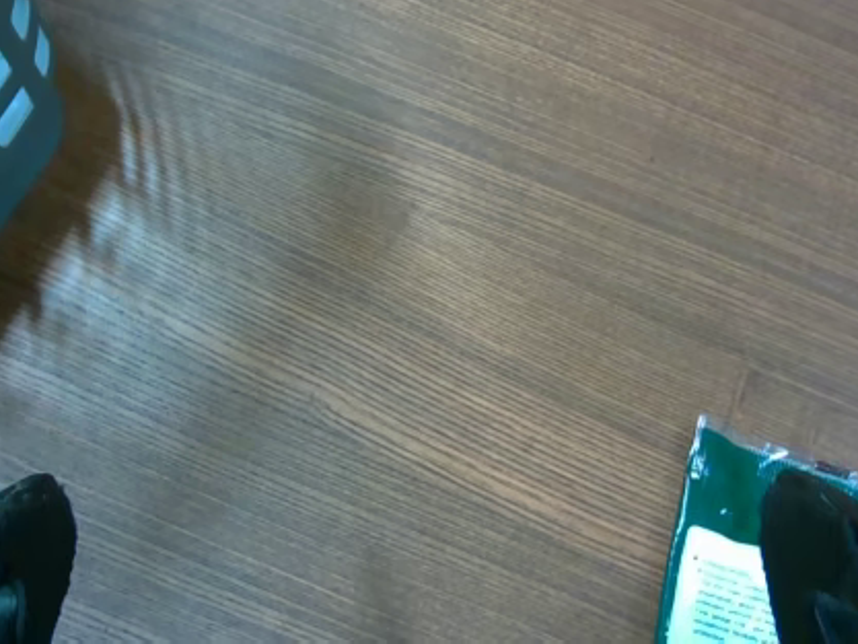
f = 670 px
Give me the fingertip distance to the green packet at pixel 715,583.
approximately 21.9 centimeters
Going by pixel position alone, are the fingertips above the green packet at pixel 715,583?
yes
